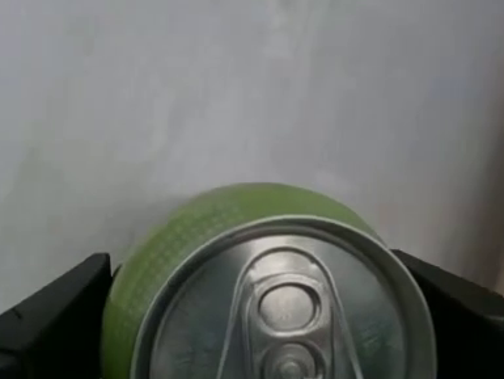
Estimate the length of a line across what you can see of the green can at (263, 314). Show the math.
Physical size ≈ 6.0 cm
Edge pixels: (105, 314), (428, 314)
Size in the image = 428 - 105 = 323 px
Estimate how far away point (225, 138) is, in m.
0.23
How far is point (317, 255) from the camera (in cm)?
7.5
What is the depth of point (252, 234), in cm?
7.4
